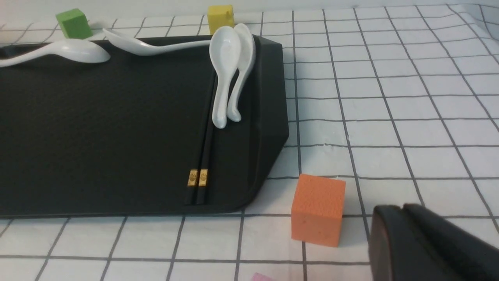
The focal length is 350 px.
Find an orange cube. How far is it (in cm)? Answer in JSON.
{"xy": [317, 208], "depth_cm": 24.4}
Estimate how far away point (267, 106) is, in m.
0.33
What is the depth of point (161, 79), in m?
0.45
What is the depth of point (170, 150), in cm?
34.5
